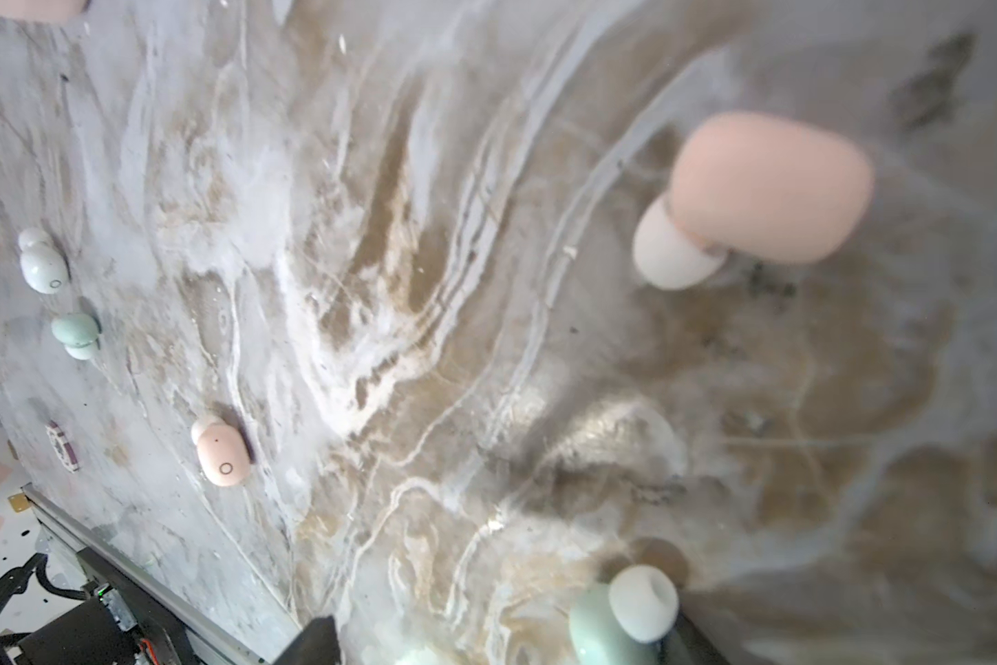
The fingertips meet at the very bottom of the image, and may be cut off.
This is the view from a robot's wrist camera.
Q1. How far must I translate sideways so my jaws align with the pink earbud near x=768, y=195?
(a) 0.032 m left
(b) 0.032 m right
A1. b

